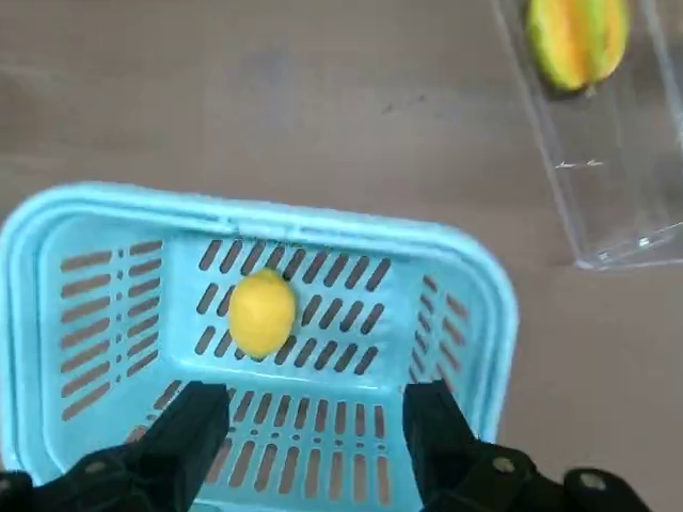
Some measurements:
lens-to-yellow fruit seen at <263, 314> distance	0.378 m
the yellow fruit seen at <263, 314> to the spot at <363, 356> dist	0.126 m
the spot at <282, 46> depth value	0.391 m
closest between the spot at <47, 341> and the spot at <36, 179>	the spot at <47, 341>
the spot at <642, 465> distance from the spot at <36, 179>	0.720 m
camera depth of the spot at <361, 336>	0.437 m
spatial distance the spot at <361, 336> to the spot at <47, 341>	0.272 m
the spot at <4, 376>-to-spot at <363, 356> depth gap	0.180 m
